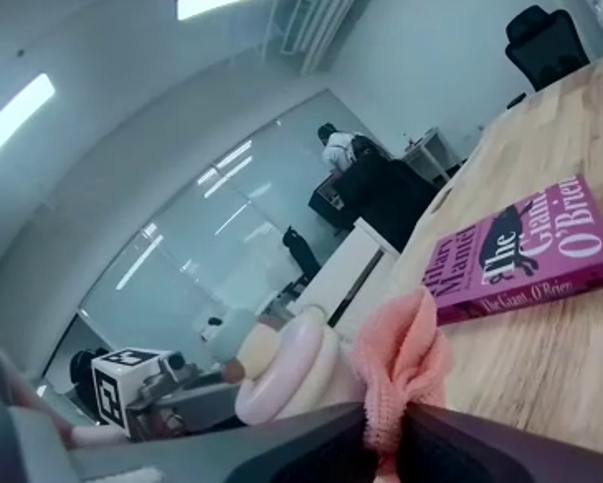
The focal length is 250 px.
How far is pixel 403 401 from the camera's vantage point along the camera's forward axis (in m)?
0.083

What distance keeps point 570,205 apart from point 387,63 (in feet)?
12.507

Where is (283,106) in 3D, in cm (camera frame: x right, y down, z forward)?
(-33.7, -189.9, 354.3)

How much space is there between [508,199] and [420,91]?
3.455m

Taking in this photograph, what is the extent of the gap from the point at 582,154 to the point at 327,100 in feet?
13.550

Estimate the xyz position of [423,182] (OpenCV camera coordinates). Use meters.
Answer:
(0.612, -0.325, 1.188)

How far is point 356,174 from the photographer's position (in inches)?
50.79

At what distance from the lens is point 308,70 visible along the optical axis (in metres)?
3.635

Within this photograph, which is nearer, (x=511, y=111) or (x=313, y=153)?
(x=511, y=111)

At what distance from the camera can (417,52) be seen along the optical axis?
2.591m

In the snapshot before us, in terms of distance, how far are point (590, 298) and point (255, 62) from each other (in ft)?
14.606

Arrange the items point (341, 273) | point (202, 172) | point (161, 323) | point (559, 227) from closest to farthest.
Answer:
point (559, 227) < point (341, 273) < point (161, 323) < point (202, 172)

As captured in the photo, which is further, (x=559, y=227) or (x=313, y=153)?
(x=313, y=153)

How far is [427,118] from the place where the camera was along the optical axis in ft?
10.175

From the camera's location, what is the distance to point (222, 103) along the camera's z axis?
3291mm

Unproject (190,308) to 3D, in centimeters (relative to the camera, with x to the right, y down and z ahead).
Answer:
(-123.5, 68.7, 275.7)

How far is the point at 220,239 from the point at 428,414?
10.123 ft

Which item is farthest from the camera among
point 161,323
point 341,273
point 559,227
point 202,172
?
point 202,172

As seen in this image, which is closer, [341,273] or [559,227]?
[559,227]

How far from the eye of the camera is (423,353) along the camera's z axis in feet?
0.319

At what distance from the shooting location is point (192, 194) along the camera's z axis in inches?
118.99

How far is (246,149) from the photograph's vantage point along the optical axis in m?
3.300

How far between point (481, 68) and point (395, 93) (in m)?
1.277
